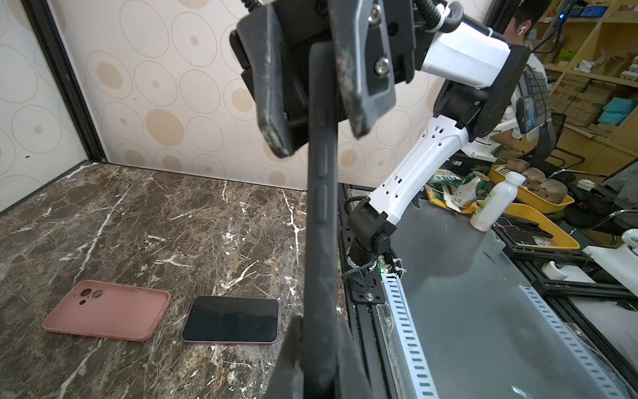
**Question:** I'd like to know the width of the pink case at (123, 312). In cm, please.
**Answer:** Best guess: 8.5 centimeters.

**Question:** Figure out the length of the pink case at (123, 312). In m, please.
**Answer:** Best guess, 0.158 meters.

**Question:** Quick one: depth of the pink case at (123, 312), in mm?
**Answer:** About 359 millimeters from the camera.

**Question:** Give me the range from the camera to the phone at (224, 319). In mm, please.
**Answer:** The camera is 374 millimeters from the phone at (224, 319).

